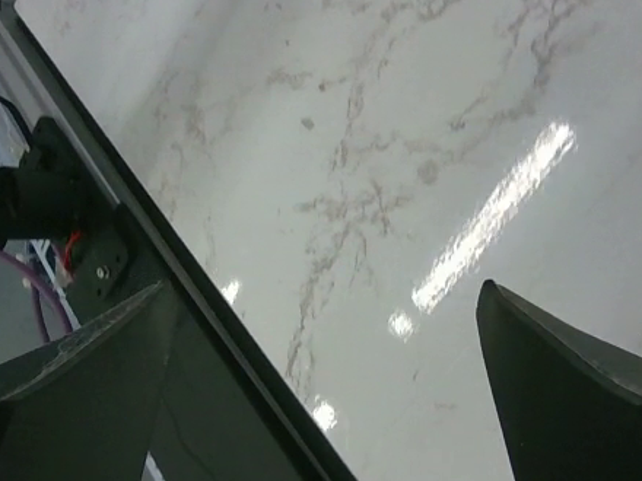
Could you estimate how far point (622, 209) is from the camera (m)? The depth is 0.26 metres.
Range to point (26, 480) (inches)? Depth: 3 inches.
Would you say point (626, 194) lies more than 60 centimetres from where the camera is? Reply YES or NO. NO
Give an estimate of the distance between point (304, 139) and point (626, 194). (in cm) About 19 centimetres, straight-line.
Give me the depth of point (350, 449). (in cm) 35 centimetres.
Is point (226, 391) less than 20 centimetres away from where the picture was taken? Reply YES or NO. NO
